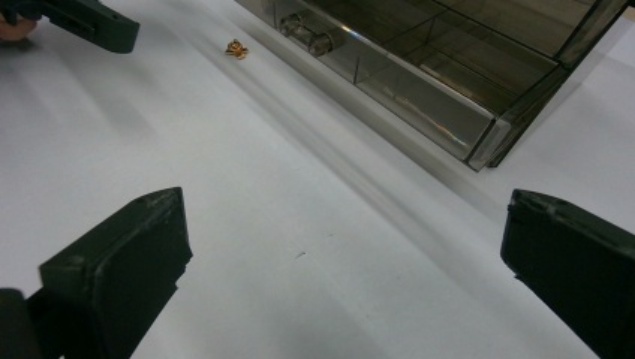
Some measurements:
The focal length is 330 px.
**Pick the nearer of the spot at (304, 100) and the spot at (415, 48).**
The spot at (415, 48).

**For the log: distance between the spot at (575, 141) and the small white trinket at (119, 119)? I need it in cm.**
I can't spot any small white trinket.

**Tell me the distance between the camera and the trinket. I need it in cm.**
24.8 cm.

